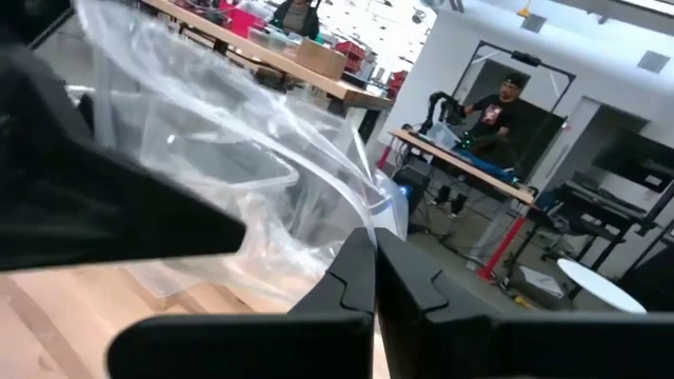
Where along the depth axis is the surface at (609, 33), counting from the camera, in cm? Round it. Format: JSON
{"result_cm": 423}
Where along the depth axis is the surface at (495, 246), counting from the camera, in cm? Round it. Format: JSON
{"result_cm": 298}
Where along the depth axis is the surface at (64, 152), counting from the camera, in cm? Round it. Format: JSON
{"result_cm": 10}
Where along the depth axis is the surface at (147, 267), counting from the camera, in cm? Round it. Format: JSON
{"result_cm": 40}
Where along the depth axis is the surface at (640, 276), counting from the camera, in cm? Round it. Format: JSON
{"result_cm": 372}
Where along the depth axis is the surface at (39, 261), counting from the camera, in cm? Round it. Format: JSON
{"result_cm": 9}
